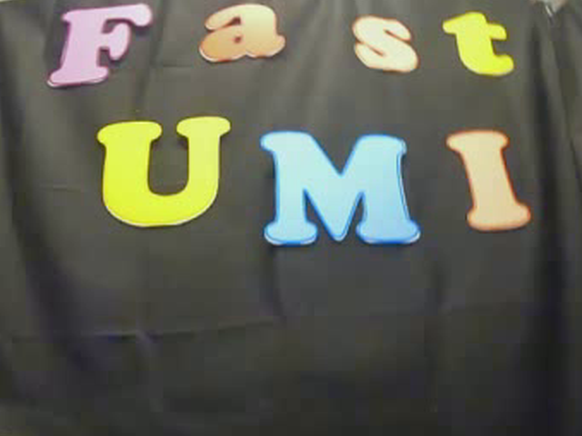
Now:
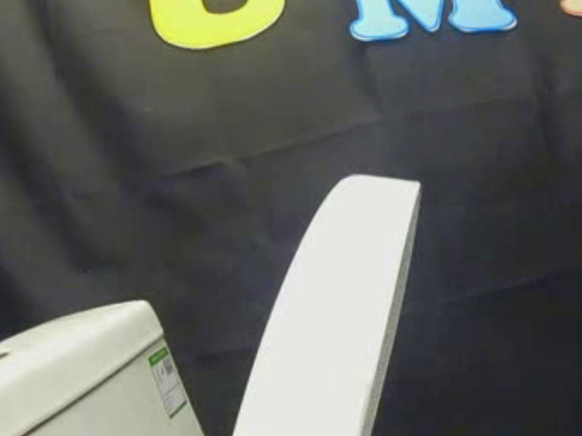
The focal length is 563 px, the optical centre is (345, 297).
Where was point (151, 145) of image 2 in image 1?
[76, 305]
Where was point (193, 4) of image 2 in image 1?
[139, 180]
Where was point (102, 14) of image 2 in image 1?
[62, 172]
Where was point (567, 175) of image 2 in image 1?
[441, 381]
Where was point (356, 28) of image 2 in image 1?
[270, 231]
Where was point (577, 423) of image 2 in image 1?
out of view
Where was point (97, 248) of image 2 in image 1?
[17, 384]
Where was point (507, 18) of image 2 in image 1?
[411, 230]
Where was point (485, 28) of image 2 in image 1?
[388, 240]
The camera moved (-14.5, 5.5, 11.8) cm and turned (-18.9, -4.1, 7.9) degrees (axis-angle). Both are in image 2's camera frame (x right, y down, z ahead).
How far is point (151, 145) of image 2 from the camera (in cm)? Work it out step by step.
Match in image 1: (76, 305)
Lens distortion: too large to triangulate
Estimated depth ≈ 96.6 cm
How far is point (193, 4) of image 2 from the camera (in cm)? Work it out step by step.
Match in image 1: (139, 180)
Lens distortion: too large to triangulate
Estimated depth ≈ 96.2 cm
